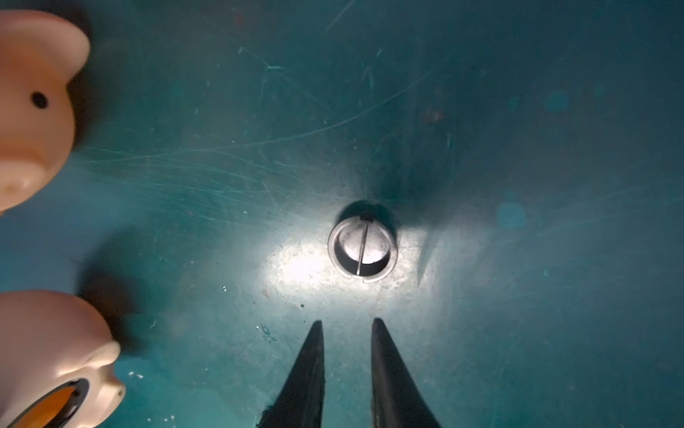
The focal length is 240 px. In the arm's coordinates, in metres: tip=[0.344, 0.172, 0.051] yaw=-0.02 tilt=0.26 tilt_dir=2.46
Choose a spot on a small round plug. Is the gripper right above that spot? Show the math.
Small round plug: at (362, 243)
Going straight down, the gripper lands at: (357, 279)
Gap right in the image ≈ 0.002 m
Gap up in the image ≈ 0.021 m
Image right, in the arm's axes = (cos(yaw), sin(yaw)) = (cos(-0.02), sin(-0.02)) = (1.000, -0.020)
Image up, in the arm's axes = (-sin(yaw), cos(yaw)) = (0.020, 1.000)
Move = gap right · image right + gap up · image up = 0.002 · (1.000, -0.020) + 0.021 · (0.020, 1.000) = (0.002, 0.021) m
Target = tip + move = (0.344, 0.172) + (0.002, 0.021) = (0.346, 0.193) m
Distance to move = √(0.002² + 0.021²) = 0.021 m
Lined up (within 0.02 m)? 0.021 ≥ 0.02, so no
